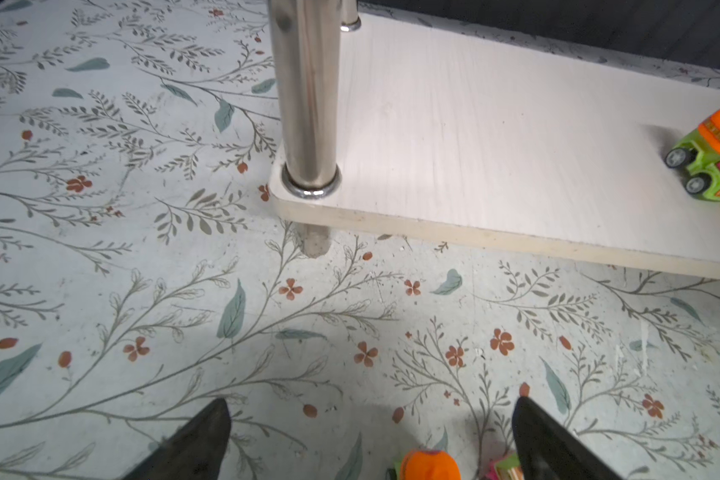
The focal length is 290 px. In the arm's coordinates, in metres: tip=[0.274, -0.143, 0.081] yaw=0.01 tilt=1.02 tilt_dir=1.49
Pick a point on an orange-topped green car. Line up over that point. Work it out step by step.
Orange-topped green car: pixel (707, 153)
Spot straight below the gripper: (347, 424)
Error right in the picture ≈ 0.222 m
Error up in the picture ≈ 0.141 m
Picture right, in the arm's axes = (cos(yaw), sin(yaw)) = (cos(0.01), sin(0.01)) = (1.000, 0.010)
Picture up, in the arm's axes = (-sin(yaw), cos(yaw)) = (-0.010, 1.000)
Move = error right * picture right + error up * picture up = 0.222 * (1.000, 0.010) + 0.141 * (-0.010, 1.000) = (0.221, 0.143) m
Goal = tip + move = (0.274, -0.143) + (0.221, 0.143) = (0.495, 0.000) m
Length of the move = sqrt(0.221^2 + 0.143^2) = 0.263 m
Lined up before moving (within 0.02 m)? 0.263 >= 0.02, so no
